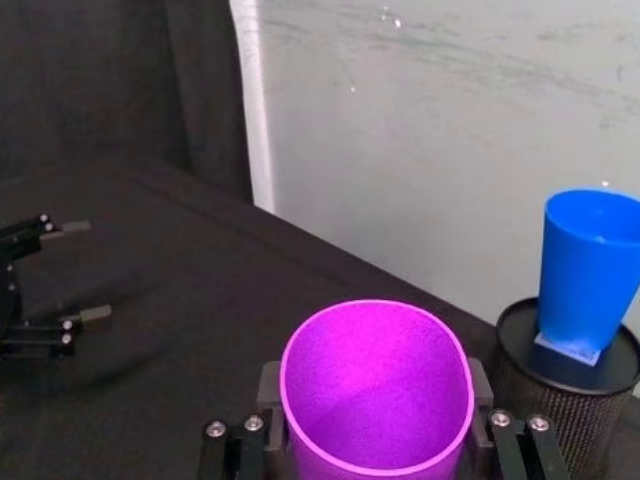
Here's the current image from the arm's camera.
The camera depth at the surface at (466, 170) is 762 millimetres.
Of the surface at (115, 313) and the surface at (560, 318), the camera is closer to the surface at (560, 318).
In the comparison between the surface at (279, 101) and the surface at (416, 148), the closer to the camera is the surface at (416, 148).
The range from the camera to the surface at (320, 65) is 895 millimetres.
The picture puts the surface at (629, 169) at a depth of 597 millimetres.
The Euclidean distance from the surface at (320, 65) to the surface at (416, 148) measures 227 millimetres.
